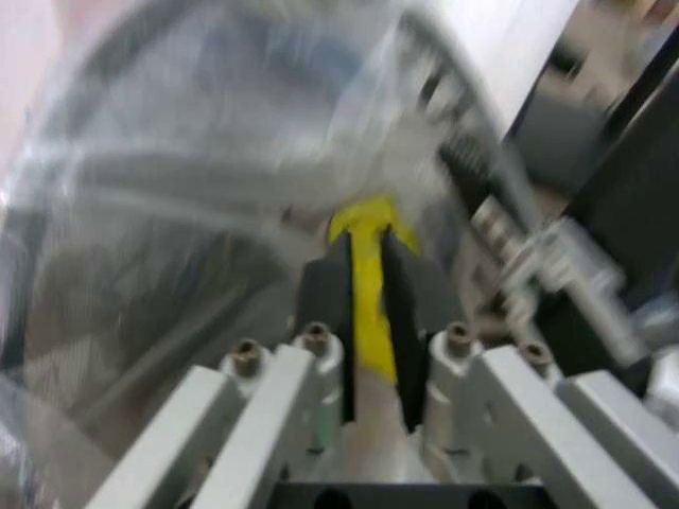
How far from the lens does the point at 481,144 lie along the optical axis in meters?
0.203

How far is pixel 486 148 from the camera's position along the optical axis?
203 millimetres

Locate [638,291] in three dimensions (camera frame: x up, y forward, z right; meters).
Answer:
(-0.048, 0.621, 0.545)

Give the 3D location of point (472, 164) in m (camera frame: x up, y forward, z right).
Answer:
(0.041, 0.208, 0.082)

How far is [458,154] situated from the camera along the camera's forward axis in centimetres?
21.1

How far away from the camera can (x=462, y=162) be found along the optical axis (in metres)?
0.211

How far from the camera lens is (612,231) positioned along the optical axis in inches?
24.90

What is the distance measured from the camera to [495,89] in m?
0.595

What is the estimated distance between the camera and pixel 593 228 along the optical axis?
65.7 cm

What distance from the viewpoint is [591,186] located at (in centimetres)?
67.7

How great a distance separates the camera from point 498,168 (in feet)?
0.666

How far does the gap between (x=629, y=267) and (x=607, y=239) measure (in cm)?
5.1

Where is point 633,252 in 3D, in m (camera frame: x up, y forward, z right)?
(0.004, 0.612, 0.530)
